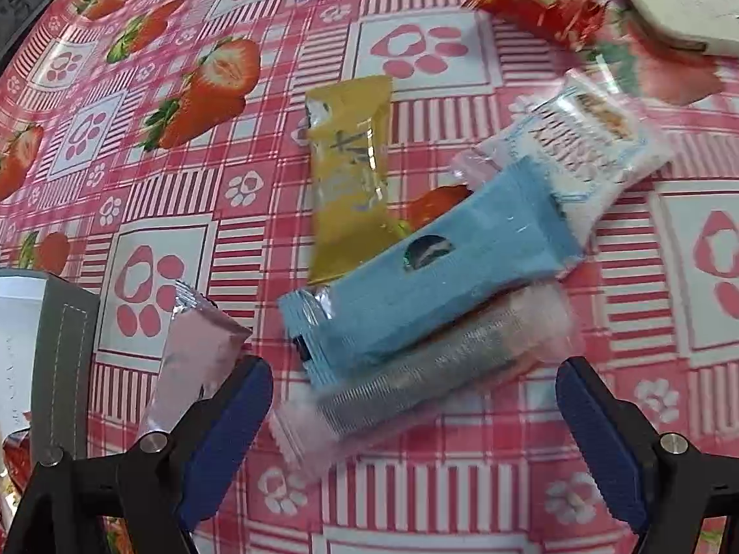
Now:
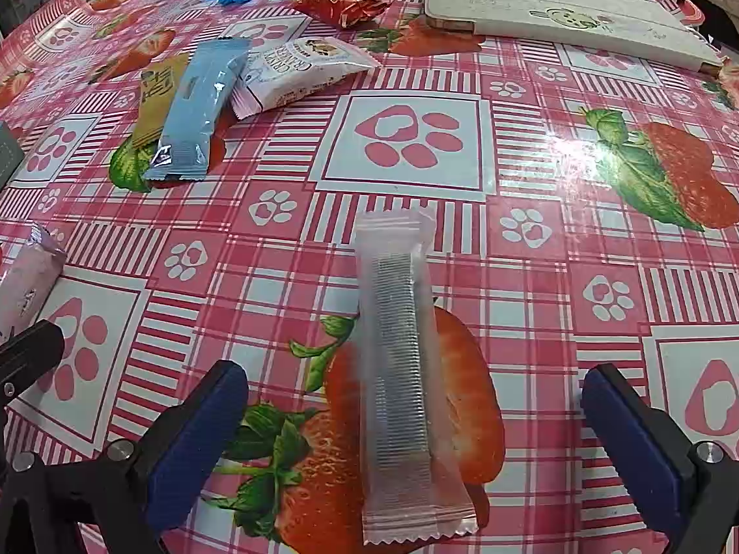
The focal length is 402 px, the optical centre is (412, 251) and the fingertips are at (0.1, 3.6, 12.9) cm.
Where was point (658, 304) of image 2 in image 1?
out of view
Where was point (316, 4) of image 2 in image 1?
[512, 5]
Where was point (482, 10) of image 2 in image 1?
[697, 17]
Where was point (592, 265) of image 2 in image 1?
out of view
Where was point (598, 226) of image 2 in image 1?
out of view
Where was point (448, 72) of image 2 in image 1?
[726, 139]
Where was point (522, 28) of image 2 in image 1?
out of view
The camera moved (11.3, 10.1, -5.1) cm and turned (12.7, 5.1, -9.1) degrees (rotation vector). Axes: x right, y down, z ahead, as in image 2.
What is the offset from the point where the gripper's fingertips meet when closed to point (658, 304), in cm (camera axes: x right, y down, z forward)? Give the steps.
Match in image 1: out of view, so can't triangulate
Depth: about 12.3 cm
Right of the camera: about 8.8 cm
Down from the camera: about 1.9 cm
From the fingertips = (right, down, depth) - fingertips = (8.8, 1.9, 12.3) - (0.1, 3.6, 12.9) = (8.7, -1.7, -0.6) cm
If I closed now, would that point be between the fingertips? no
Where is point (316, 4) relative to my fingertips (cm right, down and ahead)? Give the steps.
Match in image 1: (512, 5)
Lens distortion: too large to triangulate
Depth: about 23.3 cm
Right of the camera: about -6.6 cm
Down from the camera: about -16.9 cm
From the fingertips = (right, down, depth) - fingertips = (-6.6, -16.9, 23.3) - (0.1, 3.6, 12.9) = (-6.7, -20.5, 10.4) cm
If I closed now, would that point be between the fingertips? no
